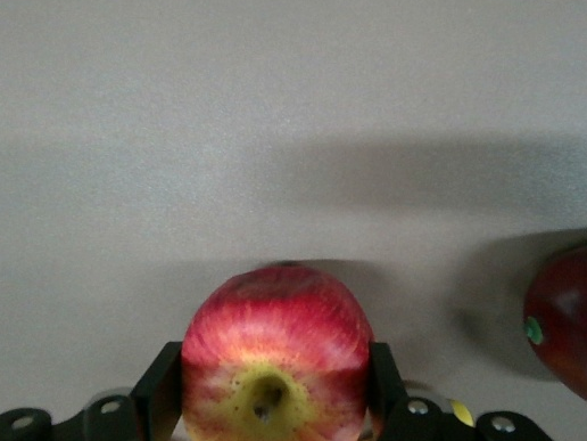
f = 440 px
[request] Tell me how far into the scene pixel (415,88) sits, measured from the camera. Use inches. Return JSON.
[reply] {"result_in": 7.0}
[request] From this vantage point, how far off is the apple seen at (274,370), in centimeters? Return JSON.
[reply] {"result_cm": 13.8}
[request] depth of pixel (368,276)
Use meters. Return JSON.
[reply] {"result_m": 0.190}
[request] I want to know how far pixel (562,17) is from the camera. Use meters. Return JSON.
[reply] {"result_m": 0.169}
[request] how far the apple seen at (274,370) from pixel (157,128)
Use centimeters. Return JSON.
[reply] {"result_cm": 11.8}
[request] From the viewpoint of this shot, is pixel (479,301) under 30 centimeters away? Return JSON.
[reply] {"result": true}
